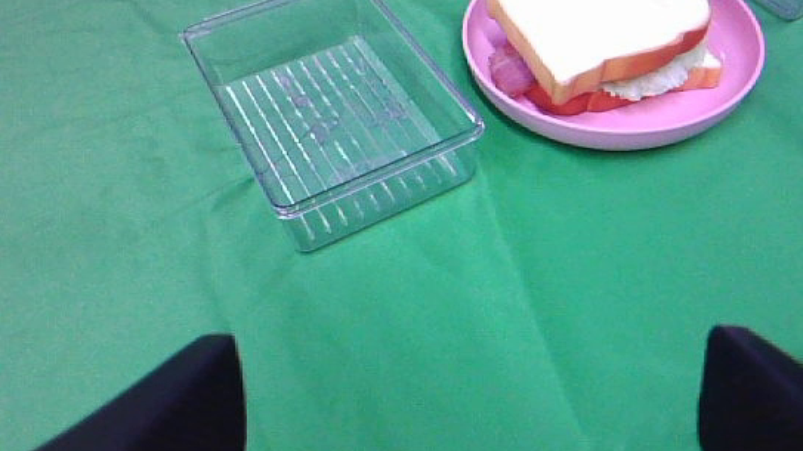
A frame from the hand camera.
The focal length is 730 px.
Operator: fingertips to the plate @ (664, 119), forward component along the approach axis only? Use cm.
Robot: 37.9 cm.
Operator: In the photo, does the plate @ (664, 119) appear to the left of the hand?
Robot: No.
